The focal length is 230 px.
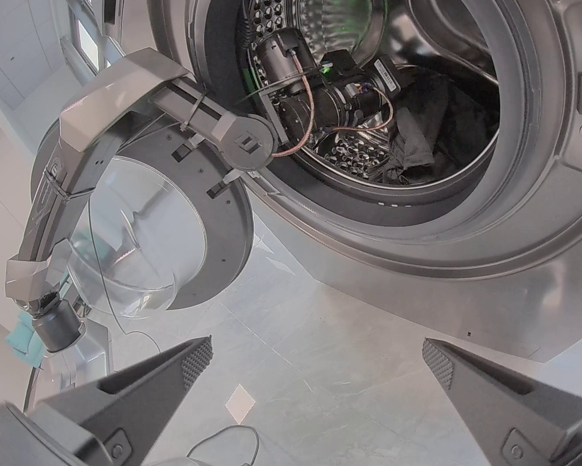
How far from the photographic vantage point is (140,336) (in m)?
0.963

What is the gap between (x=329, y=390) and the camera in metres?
0.446

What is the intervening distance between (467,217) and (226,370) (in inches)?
29.00

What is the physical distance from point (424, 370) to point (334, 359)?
0.674 ft

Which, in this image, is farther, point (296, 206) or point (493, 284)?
point (296, 206)

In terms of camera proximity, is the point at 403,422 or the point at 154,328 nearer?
the point at 403,422

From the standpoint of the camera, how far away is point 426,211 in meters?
0.218

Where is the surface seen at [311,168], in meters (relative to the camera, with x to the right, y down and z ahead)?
(0.032, -0.101, 0.345)

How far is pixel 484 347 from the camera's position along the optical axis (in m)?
0.315

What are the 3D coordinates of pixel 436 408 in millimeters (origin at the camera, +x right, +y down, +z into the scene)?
(262, 332, 306)

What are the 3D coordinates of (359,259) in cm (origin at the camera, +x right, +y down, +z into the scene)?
(10.9, 4.2, 35.0)

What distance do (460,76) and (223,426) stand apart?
94.8cm

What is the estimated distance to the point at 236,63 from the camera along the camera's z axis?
0.772 feet

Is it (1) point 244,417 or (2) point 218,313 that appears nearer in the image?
(1) point 244,417

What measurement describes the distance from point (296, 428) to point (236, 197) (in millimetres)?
511

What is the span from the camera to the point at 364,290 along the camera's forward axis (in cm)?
45.3

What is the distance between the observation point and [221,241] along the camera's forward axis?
39.9cm

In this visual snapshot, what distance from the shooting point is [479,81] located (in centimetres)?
24.2

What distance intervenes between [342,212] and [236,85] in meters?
0.221

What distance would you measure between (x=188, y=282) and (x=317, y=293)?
355 mm

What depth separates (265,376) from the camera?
1.811ft

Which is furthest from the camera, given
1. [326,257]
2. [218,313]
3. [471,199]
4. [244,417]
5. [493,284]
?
[218,313]

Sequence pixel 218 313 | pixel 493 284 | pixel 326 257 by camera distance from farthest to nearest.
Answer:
pixel 218 313, pixel 326 257, pixel 493 284
